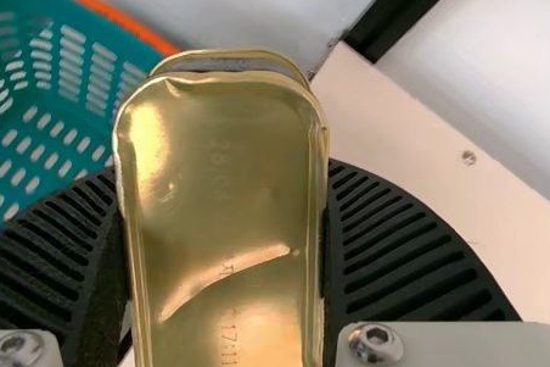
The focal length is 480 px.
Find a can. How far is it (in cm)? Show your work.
Location: (225, 256)
Edges: (127, 238), (320, 227)
Size in pixels = √((320 − 127)² + (238 − 227)²) = 193 px
True size ≈ 4.5 cm
Distance from the camera = focal length × true size ÷ size in pixels = 480 × 4.5 ÷ 193 = 11.2 cm
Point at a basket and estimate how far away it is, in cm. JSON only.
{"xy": [6, 133], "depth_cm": 53.1}
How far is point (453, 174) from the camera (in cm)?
44.1
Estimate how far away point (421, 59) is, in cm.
48.3
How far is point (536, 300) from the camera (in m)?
0.427
